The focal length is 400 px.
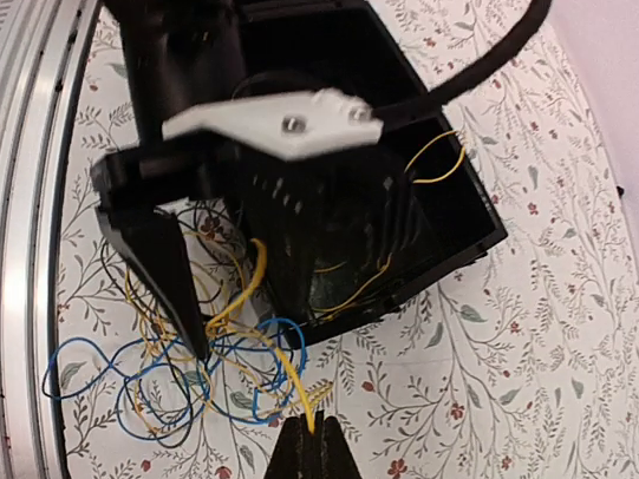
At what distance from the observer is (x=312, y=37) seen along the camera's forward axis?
0.326m

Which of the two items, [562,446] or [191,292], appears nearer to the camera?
[191,292]

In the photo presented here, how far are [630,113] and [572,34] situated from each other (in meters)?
0.193

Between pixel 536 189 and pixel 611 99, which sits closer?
pixel 536 189

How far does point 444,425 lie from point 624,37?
0.647 metres

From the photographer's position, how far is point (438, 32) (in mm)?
455

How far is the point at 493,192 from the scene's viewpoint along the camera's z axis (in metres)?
0.404

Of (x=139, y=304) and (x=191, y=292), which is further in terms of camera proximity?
(x=139, y=304)

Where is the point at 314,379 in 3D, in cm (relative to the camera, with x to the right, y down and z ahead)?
(-0.3, 10.7, 29.7)

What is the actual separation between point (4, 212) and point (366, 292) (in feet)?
0.991

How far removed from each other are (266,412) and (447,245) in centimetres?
20.9

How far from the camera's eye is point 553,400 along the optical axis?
1.193 ft

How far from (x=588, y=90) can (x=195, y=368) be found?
715mm

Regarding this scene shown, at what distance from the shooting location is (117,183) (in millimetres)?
131

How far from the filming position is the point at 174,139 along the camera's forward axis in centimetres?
14.1

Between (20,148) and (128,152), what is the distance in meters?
0.227

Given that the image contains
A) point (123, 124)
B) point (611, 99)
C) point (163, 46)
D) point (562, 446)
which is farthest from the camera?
point (611, 99)

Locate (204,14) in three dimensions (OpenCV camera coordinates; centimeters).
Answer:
(-4.8, -9.4, 14.6)

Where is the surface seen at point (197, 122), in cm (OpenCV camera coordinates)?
(-4.4, -4.3, 13.8)

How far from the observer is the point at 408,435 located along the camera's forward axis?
0.307 meters

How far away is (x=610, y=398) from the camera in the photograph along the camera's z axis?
0.394 meters

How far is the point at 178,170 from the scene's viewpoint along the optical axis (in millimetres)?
145

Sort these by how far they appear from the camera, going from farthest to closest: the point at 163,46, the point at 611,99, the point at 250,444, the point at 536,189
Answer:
1. the point at 611,99
2. the point at 536,189
3. the point at 250,444
4. the point at 163,46
